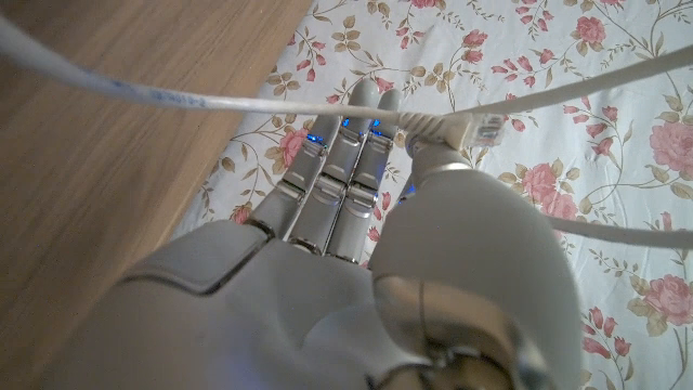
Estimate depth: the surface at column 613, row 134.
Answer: 345 mm
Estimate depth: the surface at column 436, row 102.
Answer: 361 mm
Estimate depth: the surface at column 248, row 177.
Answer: 343 mm
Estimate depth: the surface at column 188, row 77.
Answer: 243 mm
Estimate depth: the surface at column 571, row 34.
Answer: 378 mm
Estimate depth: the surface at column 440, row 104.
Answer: 360 mm
